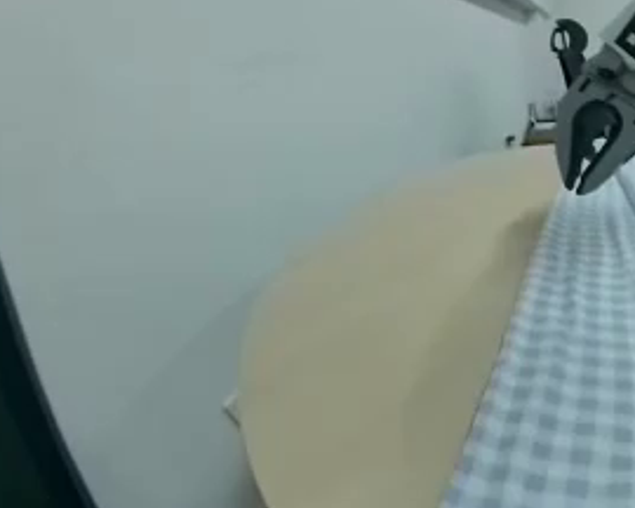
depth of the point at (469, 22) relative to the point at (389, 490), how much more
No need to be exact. From the camera, the point at (469, 22) is more distant than the point at (389, 490) by 1648 millimeters.
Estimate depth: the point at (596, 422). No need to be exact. The estimated depth of the point at (596, 422) from the camera is 140 millimeters.
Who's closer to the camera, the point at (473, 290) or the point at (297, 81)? Between the point at (473, 290) and the point at (297, 81), the one that comes first in depth is the point at (473, 290).
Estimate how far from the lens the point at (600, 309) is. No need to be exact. In camera coordinates, the point at (600, 309) has a depth of 217 millimeters.
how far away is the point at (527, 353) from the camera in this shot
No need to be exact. From where the picture was taken, the point at (527, 353) is about 206 millimeters away.
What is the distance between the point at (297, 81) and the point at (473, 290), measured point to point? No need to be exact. The segment joining the point at (297, 81) and the point at (473, 290) has a length of 831 millimeters.
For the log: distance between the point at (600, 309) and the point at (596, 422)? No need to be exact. The actual distance between the point at (600, 309) and the point at (596, 422) is close to 115 millimeters.
